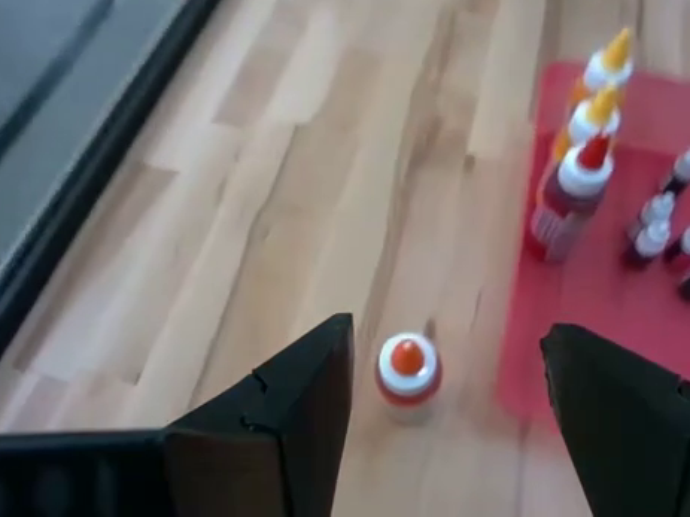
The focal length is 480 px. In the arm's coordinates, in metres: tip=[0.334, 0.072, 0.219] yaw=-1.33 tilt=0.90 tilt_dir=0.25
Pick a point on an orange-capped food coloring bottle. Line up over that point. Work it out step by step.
Orange-capped food coloring bottle: at (409, 373)
Going straight down, the gripper lands at: (432, 468)
Gap right in the picture: about -0.013 m
Gap up in the picture: about 0.034 m
Picture right, in the arm's axes = (cos(yaw), sin(yaw)) = (cos(-1.33), sin(-1.33)) = (0.238, -0.971)
Picture up, in the arm's axes = (-sin(yaw), cos(yaw)) = (0.971, 0.238)
Move = gap right * picture right + gap up * picture up = -0.013 * (0.238, -0.971) + 0.034 * (0.971, 0.238) = (0.030, 0.021) m
Target = tip + move = (0.334, 0.072) + (0.030, 0.021) = (0.364, 0.093) m
Distance to move = sqrt(0.030^2 + 0.021^2) = 0.037 m
Lined up before the move (within 0.02 m)? 0.037 >= 0.02, so no
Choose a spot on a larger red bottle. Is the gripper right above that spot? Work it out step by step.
Larger red bottle: at (571, 191)
Going straight down, the gripper lands at: (432, 468)
Gap right in the picture: about 0.082 m
Gap up in the picture: about 0.136 m
Picture right, in the arm's axes = (cos(yaw), sin(yaw)) = (cos(-1.33), sin(-1.33)) = (0.238, -0.971)
Picture up, in the arm's axes = (-sin(yaw), cos(yaw)) = (0.971, 0.238)
Move = gap right * picture right + gap up * picture up = 0.082 * (0.238, -0.971) + 0.136 * (0.971, 0.238) = (0.152, -0.047) m
Target = tip + move = (0.334, 0.072) + (0.152, -0.047) = (0.486, 0.025) m
Distance to move = sqrt(0.152^2 + (-0.047)^2) = 0.159 m
Lined up (within 0.02 m)? 0.159 >= 0.02, so no
